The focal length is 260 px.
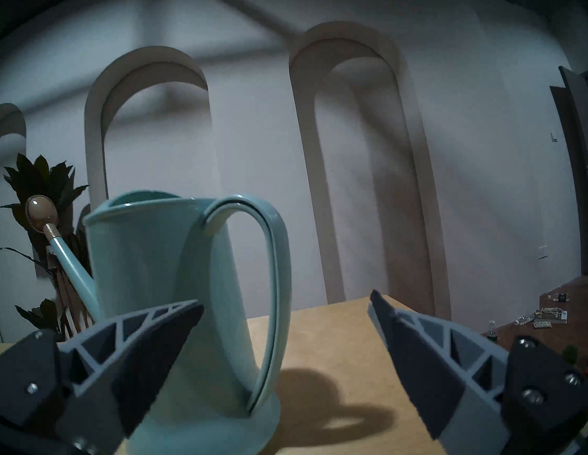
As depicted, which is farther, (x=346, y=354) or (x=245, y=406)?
(x=346, y=354)

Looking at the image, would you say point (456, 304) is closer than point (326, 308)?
No

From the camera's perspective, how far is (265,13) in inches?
58.03

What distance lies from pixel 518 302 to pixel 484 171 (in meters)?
0.953

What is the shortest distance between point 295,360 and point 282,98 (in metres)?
1.480

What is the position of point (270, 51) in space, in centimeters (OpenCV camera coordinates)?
(-13.5, -107.6, 147.1)

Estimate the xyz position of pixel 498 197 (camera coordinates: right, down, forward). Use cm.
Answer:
(137.2, -20.5, 159.3)

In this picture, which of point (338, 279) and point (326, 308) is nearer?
point (326, 308)

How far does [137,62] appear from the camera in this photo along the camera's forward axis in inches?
59.69

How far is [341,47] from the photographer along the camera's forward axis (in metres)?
1.715

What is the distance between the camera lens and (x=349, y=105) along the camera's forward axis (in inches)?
67.51

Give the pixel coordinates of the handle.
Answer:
[273, 289]

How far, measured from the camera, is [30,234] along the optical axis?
1.092 metres

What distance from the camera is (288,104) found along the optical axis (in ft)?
4.831

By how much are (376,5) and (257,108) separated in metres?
1.152

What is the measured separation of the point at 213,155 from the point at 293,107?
0.584m

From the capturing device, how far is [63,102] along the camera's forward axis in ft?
4.381

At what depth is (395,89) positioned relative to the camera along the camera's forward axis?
174.8cm
